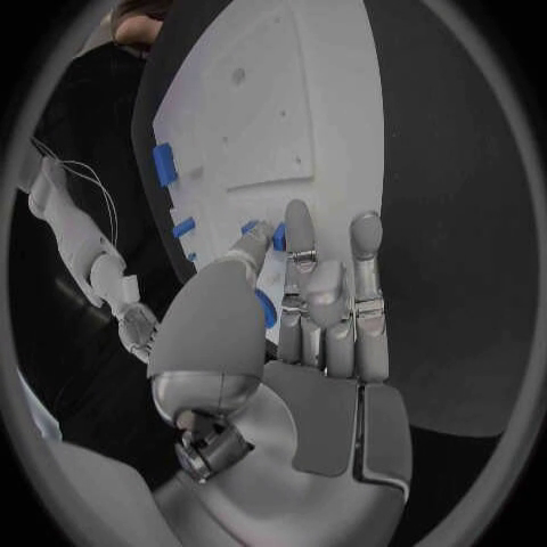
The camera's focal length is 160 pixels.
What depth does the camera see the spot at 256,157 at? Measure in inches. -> Close to 4.9 inches.
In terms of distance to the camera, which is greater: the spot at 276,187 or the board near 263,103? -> The farther one is the spot at 276,187.
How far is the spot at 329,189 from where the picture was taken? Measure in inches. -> 4.4 inches.
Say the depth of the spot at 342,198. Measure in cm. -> Maybe 10.9 centimetres.
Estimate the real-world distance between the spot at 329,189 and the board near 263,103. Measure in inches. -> I get 3.2 inches.
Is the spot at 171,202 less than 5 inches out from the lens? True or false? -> false
